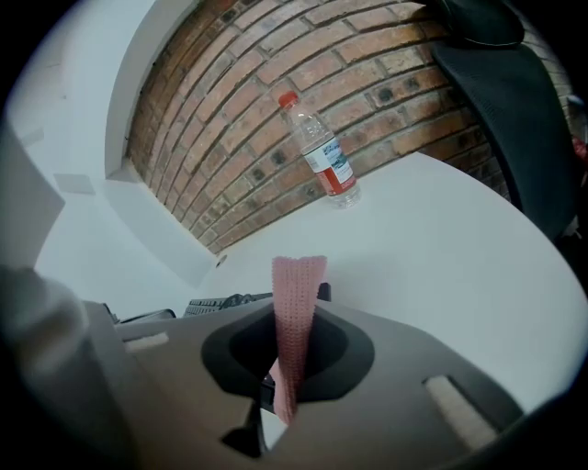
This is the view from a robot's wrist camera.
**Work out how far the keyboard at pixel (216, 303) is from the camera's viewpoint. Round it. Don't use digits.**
twenty-four centimetres

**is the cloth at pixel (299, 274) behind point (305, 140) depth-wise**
no

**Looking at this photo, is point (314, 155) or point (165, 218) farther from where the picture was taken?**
point (165, 218)

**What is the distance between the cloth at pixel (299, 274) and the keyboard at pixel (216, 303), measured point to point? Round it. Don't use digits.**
twenty-six centimetres

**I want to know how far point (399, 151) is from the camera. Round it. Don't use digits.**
twenty-six centimetres

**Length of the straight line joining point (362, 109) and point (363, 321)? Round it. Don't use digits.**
thirty-seven centimetres

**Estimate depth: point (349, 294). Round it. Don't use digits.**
fourteen centimetres

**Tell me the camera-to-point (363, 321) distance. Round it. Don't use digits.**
seven centimetres

